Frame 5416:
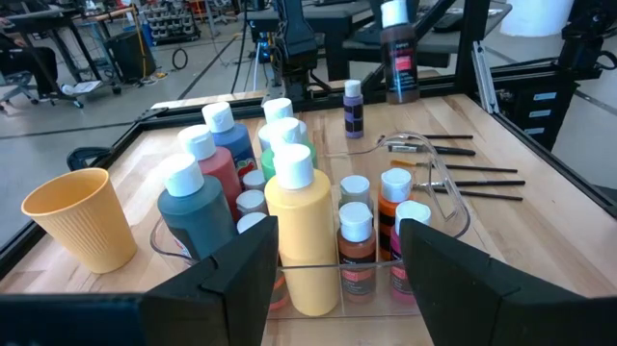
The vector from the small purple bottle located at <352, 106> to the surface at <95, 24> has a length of 431 cm.
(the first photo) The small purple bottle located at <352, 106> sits 53 cm from the camera.
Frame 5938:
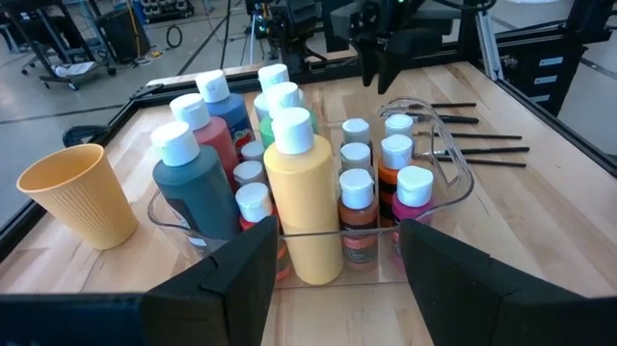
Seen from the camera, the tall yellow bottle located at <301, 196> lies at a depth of 22 cm.
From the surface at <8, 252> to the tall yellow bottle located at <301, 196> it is 41 cm.
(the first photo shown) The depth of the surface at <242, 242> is 8 cm.
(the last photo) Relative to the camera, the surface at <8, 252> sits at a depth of 39 cm.
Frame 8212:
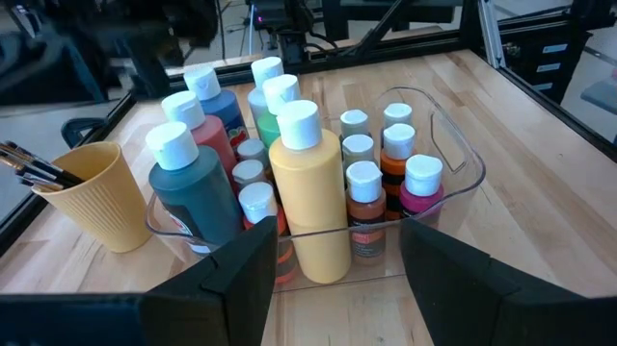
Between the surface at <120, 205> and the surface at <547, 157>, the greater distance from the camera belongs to the surface at <547, 157>.
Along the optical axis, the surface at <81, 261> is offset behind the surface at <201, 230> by 12 cm.
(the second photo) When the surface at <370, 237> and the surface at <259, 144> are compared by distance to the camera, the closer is the surface at <370, 237>.
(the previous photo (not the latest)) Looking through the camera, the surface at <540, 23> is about 72 cm away.
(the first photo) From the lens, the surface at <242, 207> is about 28 cm away.
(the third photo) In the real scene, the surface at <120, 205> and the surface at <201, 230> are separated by 15 cm, point to point.
